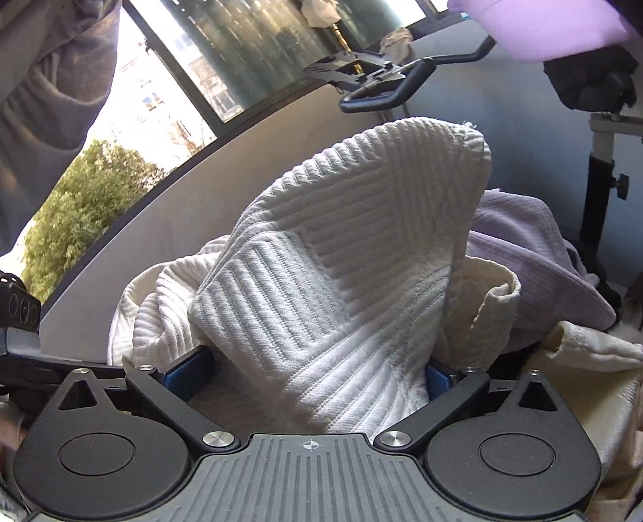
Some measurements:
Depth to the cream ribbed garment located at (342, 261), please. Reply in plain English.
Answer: I'd estimate 107 millimeters.
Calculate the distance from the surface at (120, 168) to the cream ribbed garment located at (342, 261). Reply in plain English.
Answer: Best guess: 1275 millimeters.
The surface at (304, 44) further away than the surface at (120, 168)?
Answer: yes
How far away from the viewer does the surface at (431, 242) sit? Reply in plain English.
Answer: Around 111 millimeters.
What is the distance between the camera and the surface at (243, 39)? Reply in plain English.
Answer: 1077 millimeters.
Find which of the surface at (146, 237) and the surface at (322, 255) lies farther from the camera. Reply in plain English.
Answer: I think the surface at (146, 237).
